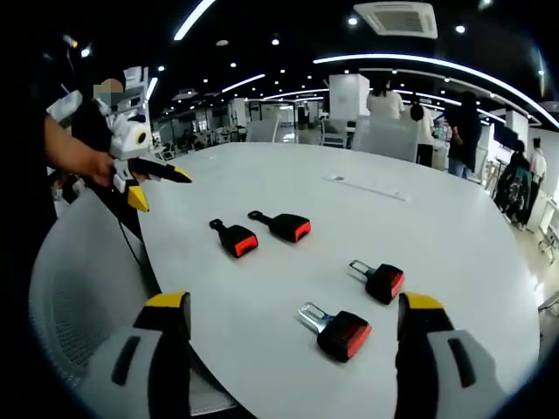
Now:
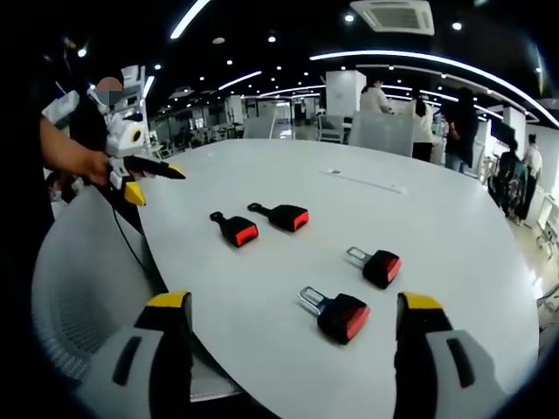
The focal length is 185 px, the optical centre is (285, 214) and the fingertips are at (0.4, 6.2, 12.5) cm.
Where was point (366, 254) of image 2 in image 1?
[369, 267]
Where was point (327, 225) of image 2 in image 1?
[330, 235]
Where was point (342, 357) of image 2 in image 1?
[342, 375]
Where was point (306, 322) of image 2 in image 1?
[305, 339]
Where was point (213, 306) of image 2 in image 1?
[211, 318]
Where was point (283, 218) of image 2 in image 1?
[284, 228]
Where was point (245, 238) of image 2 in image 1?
[245, 249]
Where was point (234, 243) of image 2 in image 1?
[233, 254]
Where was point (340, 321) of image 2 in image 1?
[341, 339]
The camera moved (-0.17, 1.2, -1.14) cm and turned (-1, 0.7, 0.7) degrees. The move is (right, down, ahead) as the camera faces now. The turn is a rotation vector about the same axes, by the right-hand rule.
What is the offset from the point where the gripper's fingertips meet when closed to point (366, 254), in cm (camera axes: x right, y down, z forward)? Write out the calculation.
In image 1: (369, 267)
Lens distortion: small
With the camera's turn undone = (369, 267) rotated by (1, -0.7, -0.7) degrees = (367, 262)
Disparity in y = 262 − 254 = 8 px, too small to triangulate
Depth by eye ≈ 27.2 cm
Right of the camera ≈ 12.9 cm
Down from the camera ≈ 6.4 cm
Offset = (right, down, depth) − fingertips = (12.9, 6.4, 27.2) − (0.4, 6.2, 12.5) = (12.5, 0.2, 14.7) cm
Would the fingertips close on that exact spot? no
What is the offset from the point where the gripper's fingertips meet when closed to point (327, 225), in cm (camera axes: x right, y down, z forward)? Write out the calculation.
In image 1: (330, 235)
Lens distortion: small
With the camera's turn undone = (330, 235) rotated by (1, -0.7, -0.7) degrees = (328, 231)
Disparity in y = 231 − 225 = 6 px, too small to triangulate
Depth by eye ≈ 36.6 cm
Right of the camera ≈ 8.5 cm
Down from the camera ≈ 2.3 cm
Offset = (right, down, depth) − fingertips = (8.5, 2.3, 36.6) − (0.4, 6.2, 12.5) = (8.1, -3.9, 24.1) cm
Would the fingertips close on that exact spot? no
